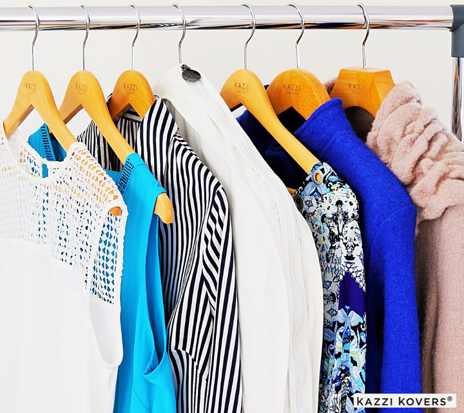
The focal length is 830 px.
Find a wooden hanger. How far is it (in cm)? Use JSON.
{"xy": [102, 118], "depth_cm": 111.1}
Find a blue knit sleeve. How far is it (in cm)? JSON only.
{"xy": [395, 308], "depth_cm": 99.1}
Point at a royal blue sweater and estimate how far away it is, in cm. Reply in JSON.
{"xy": [374, 230], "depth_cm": 100.8}
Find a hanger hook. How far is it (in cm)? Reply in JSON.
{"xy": [367, 31], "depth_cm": 115.0}
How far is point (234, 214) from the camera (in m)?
0.99
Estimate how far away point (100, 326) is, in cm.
103.9
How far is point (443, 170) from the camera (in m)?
0.99
